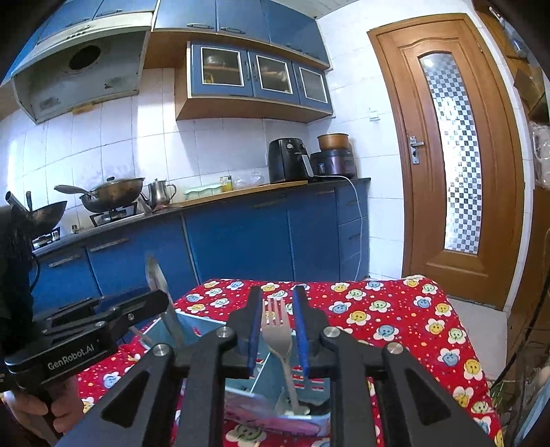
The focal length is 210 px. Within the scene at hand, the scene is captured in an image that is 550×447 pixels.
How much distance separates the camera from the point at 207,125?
1162 millimetres

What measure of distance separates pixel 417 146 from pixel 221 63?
4.161 feet

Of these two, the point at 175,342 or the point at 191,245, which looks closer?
the point at 175,342

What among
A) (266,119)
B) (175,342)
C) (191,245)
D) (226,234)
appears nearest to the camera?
(175,342)

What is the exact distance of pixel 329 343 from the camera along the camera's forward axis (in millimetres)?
72

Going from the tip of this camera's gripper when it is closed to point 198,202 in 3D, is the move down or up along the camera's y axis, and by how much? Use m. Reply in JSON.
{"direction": "up", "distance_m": 0.163}

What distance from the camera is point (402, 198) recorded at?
1.22m

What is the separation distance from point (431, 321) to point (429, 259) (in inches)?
46.57

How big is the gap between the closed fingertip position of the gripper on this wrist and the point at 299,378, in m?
0.13

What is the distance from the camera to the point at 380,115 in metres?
1.13

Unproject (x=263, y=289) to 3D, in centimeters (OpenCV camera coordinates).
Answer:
(-2.8, 11.5, 46.9)

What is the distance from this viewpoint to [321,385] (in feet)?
0.60

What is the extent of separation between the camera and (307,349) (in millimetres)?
73

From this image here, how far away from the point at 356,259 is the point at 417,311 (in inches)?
46.97

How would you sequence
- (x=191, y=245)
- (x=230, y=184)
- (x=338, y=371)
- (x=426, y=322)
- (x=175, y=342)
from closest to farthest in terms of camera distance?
(x=338, y=371)
(x=175, y=342)
(x=426, y=322)
(x=191, y=245)
(x=230, y=184)

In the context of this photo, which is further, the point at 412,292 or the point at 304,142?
the point at 304,142

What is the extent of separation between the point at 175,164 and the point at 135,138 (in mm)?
310

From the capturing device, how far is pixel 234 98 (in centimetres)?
93.6

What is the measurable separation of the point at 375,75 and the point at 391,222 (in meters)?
1.08

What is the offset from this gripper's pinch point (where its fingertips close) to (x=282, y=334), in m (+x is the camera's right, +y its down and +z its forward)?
(0.005, 0.044, 0.036)

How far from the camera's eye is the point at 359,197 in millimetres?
1356

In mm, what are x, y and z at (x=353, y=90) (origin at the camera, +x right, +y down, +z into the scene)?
(576, -1106, 1204)

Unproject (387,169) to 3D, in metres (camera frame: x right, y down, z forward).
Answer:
(0.764, -0.475, 1.240)

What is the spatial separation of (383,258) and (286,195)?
97.5 cm

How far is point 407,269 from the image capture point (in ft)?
4.24

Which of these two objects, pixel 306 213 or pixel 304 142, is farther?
pixel 304 142

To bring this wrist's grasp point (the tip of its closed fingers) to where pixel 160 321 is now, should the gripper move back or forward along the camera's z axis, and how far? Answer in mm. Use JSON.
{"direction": "forward", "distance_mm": 69}
